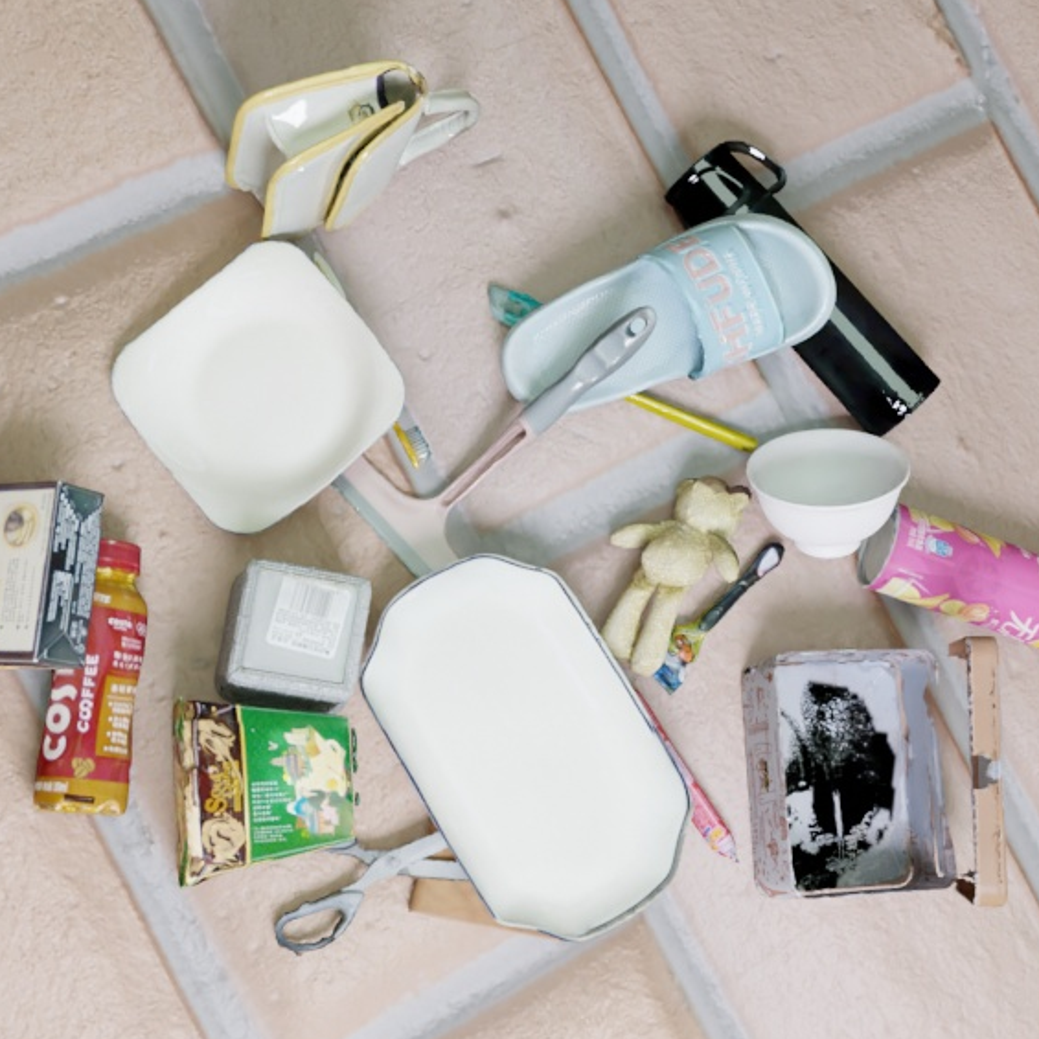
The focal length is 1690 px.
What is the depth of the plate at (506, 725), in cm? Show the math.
Edges: (429, 575), (623, 918)
Physical size across the line of sight: about 26.5 cm
Size in pixels = sqrt((623 - 429)^2 + (918 - 575)^2) = 394 px
Depth = focal length * physical size / size in pixels = 1690 * 26.5 / 394 = 113.7 cm
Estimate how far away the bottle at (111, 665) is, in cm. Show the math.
Edges: (110, 538), (78, 814)
Physical size across the line of sight: about 17.8 cm
Size in pixels = sqrt((110 - 78)^2 + (814 - 538)^2) = 278 px
Depth = focal length * physical size / size in pixels = 1690 * 17.8 / 278 = 108.2 cm
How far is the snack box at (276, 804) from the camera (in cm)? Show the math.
Edges: (193, 700), (193, 885)
Physical size across the line of sight: about 11.8 cm
Size in pixels = 885 - 700 = 185 px
Depth = focal length * physical size / size in pixels = 1690 * 11.8 / 185 = 107.8 cm
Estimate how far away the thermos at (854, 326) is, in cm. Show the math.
Edges: (699, 158), (918, 409)
Physical size across the line of sight: about 24.9 cm
Size in pixels = sqrt((918 - 699)^2 + (409 - 158)^2) = 333 px
Depth = focal length * physical size / size in pixels = 1690 * 24.9 / 333 = 126.4 cm
